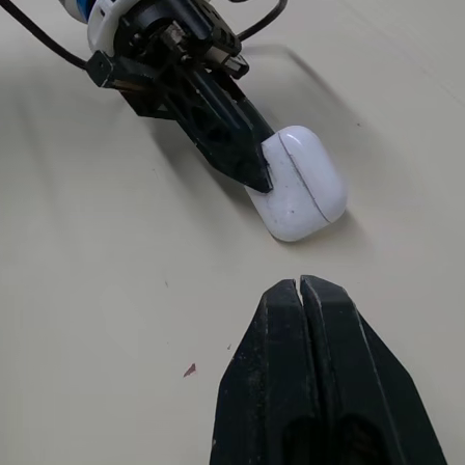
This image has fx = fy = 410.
The real width of the white rounded plastic earbud case at <307, 199> is roughly 4.5 cm.
The white rounded plastic earbud case at <307, 199> appears at a camera distance of 20.2 cm.
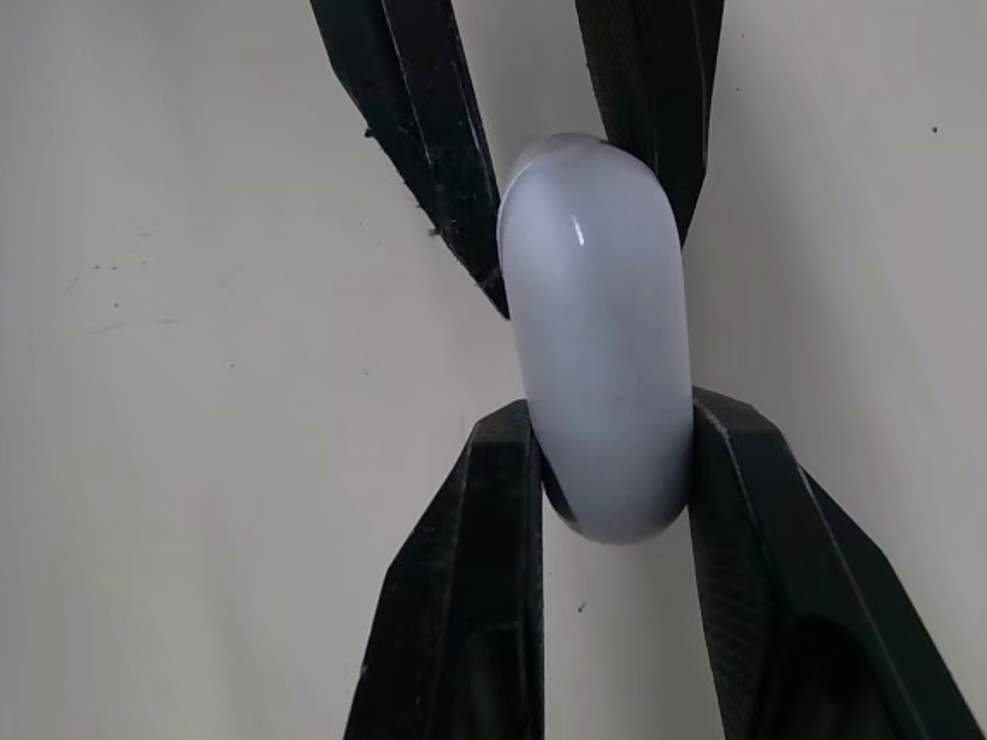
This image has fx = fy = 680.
The real width of the white earbud at <588, 233> is roughly 2.0 cm.
The white earbud at <588, 233> appears at a camera distance of 7.3 cm.
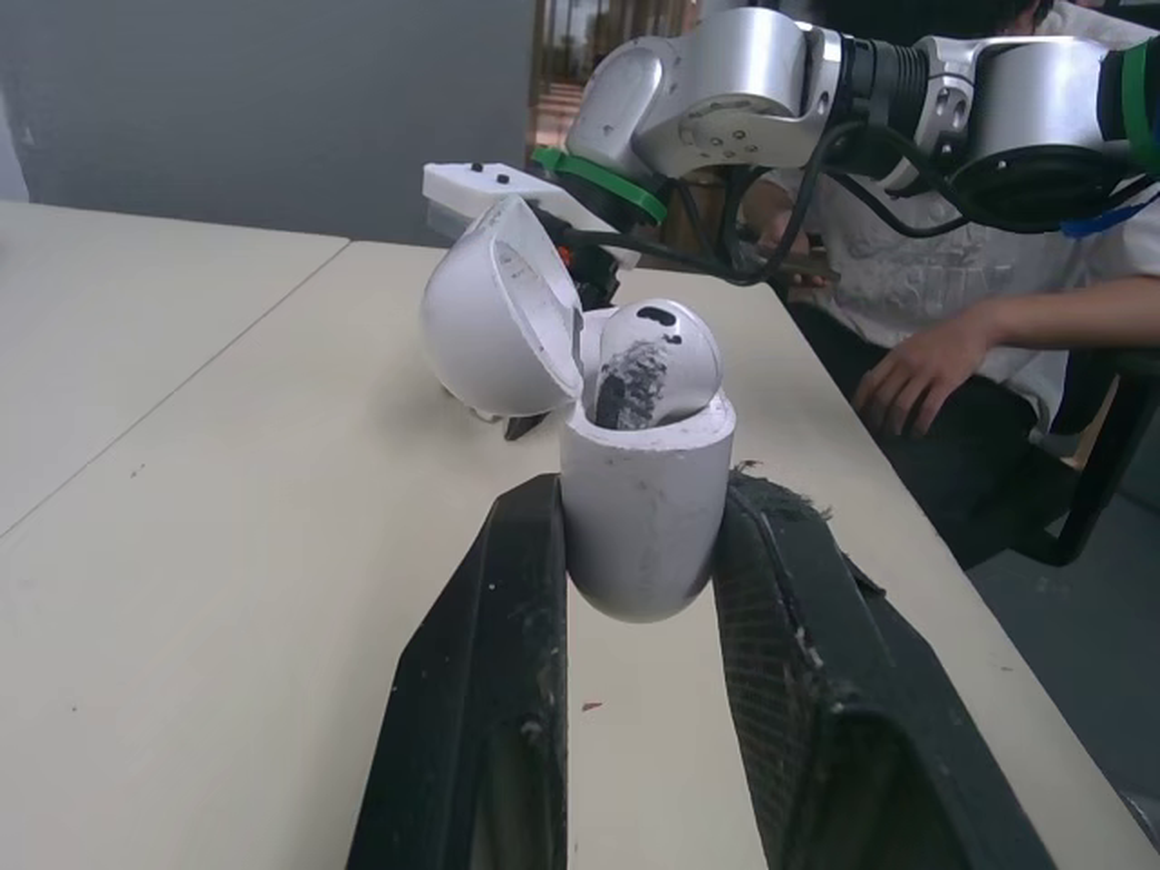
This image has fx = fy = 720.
The real width of the earbud at <662, 372> is roughly 1.4 cm.
The earbud at <662, 372> appears at a camera distance of 7.7 cm.
